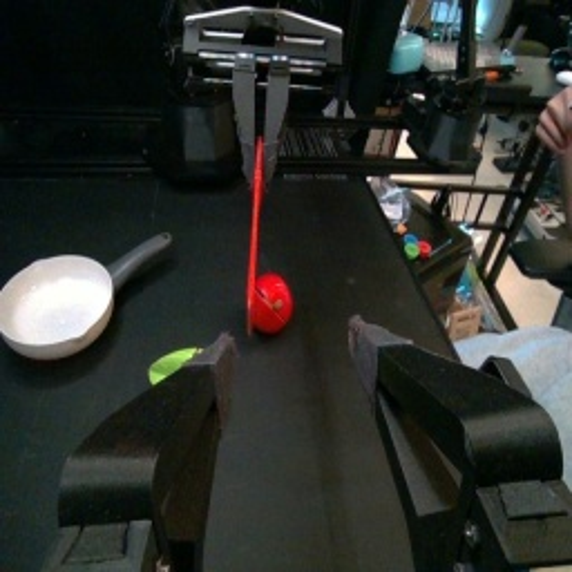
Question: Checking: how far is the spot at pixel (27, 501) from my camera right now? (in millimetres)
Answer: 294 mm.

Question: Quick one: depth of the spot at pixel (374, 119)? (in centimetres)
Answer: 84.0 cm.

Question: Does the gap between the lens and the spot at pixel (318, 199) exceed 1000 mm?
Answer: Nope.

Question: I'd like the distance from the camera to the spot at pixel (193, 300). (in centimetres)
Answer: 44.8 cm.

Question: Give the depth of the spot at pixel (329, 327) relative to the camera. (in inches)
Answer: 17.5 in.

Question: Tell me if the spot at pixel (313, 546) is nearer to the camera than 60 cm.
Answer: Yep.

